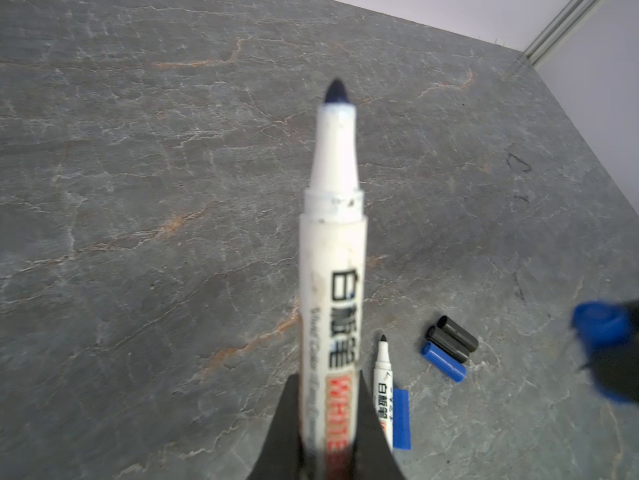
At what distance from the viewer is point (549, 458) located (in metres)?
0.228

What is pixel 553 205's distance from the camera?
1.249 ft

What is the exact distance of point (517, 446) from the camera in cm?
22.4

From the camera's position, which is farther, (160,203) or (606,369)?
(160,203)

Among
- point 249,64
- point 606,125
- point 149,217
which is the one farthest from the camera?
point 606,125

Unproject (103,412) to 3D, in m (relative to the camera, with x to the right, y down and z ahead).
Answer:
(-0.123, 0.091, 0.156)

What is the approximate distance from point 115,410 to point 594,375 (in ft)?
0.749

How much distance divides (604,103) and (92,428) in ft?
2.726

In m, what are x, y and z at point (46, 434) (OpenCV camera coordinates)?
(-0.145, 0.097, 0.146)

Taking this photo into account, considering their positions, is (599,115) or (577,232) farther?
(599,115)

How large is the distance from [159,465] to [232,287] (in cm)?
10.2

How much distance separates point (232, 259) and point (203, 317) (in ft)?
0.146

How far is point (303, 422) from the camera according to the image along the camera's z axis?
0.062 m

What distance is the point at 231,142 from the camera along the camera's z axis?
257mm

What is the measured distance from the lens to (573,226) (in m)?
0.377

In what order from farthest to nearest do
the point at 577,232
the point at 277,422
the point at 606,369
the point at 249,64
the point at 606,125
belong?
the point at 606,125 → the point at 577,232 → the point at 249,64 → the point at 606,369 → the point at 277,422

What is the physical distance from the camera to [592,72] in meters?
0.532

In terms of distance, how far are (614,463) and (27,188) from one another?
520 millimetres

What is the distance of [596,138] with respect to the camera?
20.31 inches

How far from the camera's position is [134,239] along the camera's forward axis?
0.646ft

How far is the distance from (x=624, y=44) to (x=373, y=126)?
559mm

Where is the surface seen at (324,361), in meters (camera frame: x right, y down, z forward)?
(0.001, 0.023, 0.057)

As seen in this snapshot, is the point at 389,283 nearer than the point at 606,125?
Yes
